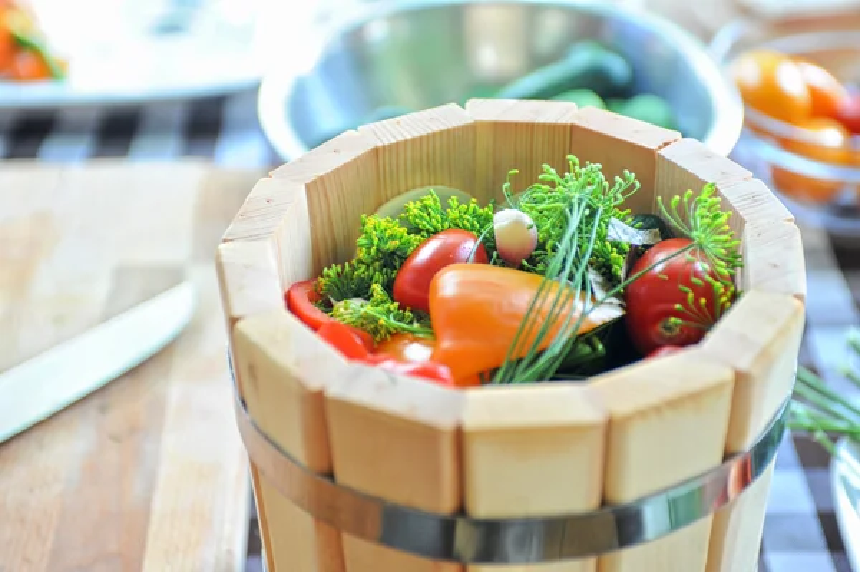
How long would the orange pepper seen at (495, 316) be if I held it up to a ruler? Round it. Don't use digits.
eight centimetres
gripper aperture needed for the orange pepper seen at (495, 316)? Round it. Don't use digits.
four centimetres
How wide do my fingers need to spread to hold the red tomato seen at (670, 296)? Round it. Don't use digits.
five centimetres
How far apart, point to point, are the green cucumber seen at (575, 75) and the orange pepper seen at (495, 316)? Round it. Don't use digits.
fifty-seven centimetres
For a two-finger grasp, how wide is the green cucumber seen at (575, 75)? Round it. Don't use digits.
three centimetres
